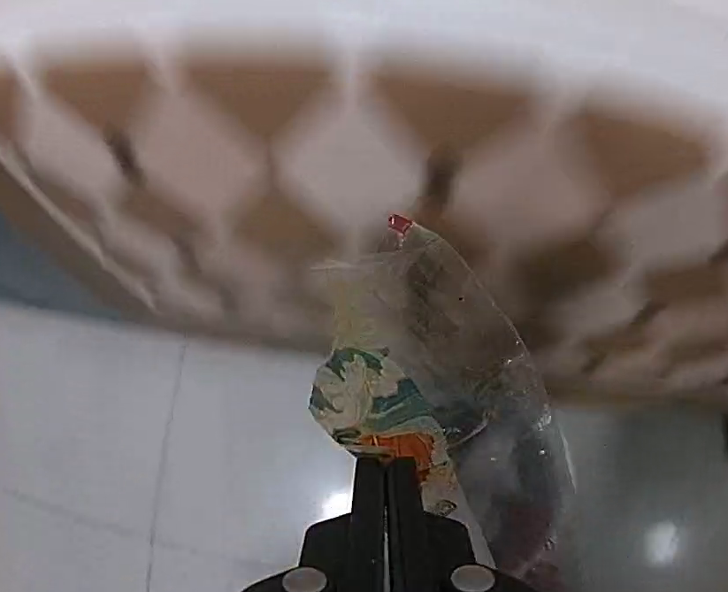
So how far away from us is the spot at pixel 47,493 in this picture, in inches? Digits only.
33.8
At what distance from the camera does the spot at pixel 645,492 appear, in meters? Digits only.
0.821
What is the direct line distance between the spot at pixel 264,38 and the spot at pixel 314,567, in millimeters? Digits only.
141
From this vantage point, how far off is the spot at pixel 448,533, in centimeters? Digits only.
9.1
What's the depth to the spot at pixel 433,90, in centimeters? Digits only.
15.2
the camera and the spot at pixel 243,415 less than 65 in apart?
yes
